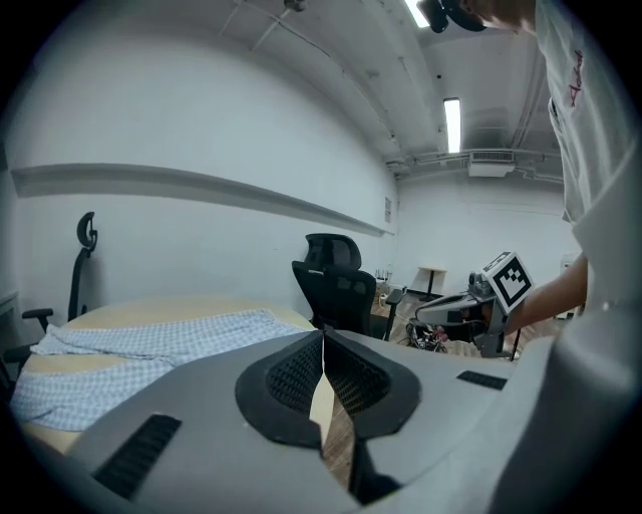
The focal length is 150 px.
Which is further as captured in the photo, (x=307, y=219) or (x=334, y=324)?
(x=307, y=219)

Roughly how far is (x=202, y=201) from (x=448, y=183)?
4631mm

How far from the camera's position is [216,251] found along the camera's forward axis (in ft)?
3.36

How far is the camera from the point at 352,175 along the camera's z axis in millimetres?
2090

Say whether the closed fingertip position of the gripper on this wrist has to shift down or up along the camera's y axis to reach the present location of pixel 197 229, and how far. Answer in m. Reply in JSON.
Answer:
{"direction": "up", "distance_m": 0.245}

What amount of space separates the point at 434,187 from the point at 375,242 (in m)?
2.22

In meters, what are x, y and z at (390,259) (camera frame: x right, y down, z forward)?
(1.750, 0.093, 3.715)

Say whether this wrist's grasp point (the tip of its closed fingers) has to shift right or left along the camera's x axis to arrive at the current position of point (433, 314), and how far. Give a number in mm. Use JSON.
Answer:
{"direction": "right", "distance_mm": 173}

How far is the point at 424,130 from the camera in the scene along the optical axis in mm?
1998

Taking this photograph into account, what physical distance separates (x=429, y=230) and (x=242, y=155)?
3.94m

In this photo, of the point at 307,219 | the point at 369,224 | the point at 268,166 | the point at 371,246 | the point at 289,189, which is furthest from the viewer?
the point at 371,246

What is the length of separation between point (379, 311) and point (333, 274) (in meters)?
2.16

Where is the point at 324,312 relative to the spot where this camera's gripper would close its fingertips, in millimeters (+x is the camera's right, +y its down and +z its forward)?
(4, 293, 781)

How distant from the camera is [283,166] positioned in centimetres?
124.7

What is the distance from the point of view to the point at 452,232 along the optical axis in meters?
2.87

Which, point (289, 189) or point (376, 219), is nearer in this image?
point (289, 189)

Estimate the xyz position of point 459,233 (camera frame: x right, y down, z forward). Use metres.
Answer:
(3.138, -0.515, 2.761)

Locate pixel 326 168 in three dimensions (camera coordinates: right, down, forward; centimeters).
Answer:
(4.6, -104.8, 166.6)

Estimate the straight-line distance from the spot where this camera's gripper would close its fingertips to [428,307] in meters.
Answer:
0.22

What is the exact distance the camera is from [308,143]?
4.683ft

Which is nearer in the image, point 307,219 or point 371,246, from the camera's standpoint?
point 307,219

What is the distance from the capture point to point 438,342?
1.26 m

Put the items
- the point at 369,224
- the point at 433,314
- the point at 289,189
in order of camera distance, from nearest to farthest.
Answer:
the point at 433,314 → the point at 289,189 → the point at 369,224

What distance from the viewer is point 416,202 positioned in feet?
11.23

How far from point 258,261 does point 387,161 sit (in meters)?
3.52

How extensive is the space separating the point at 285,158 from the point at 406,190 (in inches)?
141.42

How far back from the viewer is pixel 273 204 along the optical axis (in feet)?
4.47
